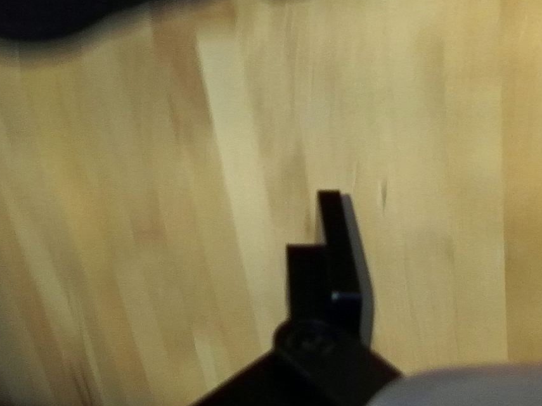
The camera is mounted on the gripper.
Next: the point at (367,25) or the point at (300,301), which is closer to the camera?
the point at (300,301)
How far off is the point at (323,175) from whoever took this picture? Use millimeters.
404 millimeters
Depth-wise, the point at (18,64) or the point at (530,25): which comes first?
the point at (530,25)
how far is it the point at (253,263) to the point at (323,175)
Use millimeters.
97 millimeters
